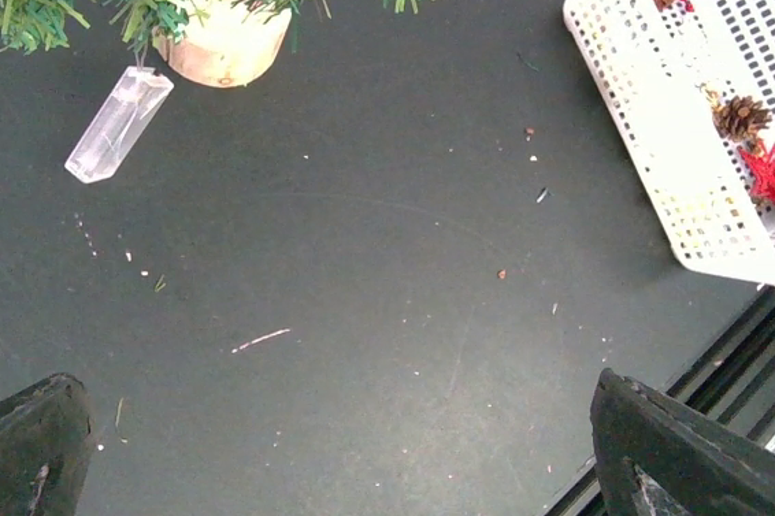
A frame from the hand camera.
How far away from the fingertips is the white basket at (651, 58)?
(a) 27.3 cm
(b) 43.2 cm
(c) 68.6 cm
(b) 43.2 cm
